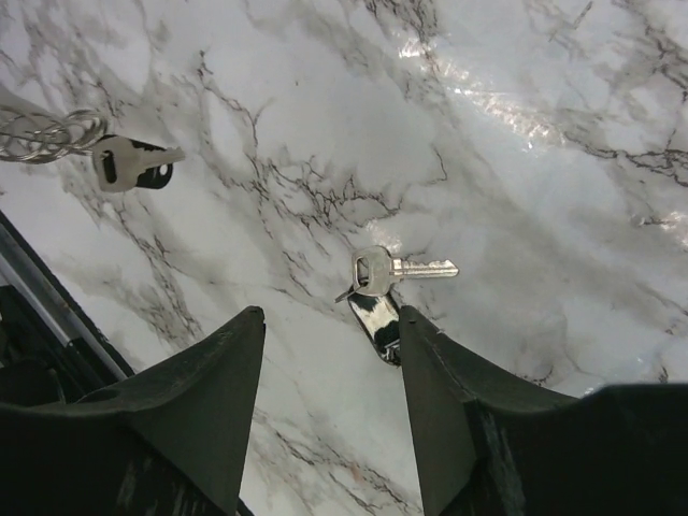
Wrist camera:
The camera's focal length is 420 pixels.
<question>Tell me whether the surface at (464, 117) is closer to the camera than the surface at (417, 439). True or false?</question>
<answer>False.</answer>
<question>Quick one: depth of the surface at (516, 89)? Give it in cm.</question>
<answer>17.4 cm.</answer>
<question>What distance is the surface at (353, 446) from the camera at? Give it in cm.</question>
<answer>23.9 cm.</answer>
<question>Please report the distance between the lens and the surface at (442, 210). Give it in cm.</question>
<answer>19.6 cm.</answer>
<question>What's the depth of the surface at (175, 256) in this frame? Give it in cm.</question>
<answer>27.5 cm.</answer>
